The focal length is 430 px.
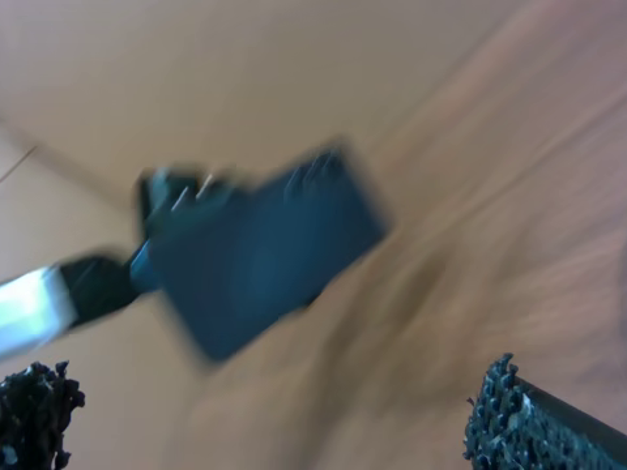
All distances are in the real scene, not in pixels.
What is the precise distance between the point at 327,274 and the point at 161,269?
0.101 meters

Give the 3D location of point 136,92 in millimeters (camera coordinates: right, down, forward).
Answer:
(-330, -267, 759)

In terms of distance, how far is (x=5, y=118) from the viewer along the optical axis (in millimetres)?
918

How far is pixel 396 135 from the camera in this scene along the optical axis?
2.167 feet

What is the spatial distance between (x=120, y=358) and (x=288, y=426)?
630mm

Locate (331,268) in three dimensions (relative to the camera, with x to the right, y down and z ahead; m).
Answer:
(0.010, 0.021, 0.269)

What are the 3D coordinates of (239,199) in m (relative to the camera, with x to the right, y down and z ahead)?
(-0.044, -0.021, 0.249)

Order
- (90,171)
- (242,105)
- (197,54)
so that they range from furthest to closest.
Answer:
(90,171) > (242,105) > (197,54)

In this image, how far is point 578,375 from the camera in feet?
0.796

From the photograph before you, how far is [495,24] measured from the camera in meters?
0.536

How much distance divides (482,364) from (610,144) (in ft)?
0.566

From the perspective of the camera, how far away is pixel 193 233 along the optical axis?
230mm

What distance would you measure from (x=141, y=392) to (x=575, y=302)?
3.080 ft

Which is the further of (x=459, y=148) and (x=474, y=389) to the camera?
(x=459, y=148)

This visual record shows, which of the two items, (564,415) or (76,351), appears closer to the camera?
(564,415)

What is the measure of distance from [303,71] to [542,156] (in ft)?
1.304

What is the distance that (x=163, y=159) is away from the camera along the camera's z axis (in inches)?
34.82

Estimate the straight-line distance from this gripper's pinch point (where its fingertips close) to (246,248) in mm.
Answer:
154

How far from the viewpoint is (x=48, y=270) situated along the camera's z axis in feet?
1.070

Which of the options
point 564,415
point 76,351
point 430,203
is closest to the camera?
point 564,415

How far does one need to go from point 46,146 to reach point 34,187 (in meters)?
0.128

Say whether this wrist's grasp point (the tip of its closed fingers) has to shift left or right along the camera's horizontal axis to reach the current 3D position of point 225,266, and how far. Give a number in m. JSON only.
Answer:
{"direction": "left", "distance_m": 0.041}

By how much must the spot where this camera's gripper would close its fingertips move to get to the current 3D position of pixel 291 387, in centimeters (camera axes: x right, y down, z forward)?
(-1.9, 15.8, 44.1)

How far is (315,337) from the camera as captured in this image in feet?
1.809

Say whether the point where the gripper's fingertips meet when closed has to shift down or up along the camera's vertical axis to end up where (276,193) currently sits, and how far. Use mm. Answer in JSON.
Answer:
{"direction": "up", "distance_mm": 60}

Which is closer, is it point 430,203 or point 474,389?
point 474,389

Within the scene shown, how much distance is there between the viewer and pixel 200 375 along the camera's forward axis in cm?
99.7
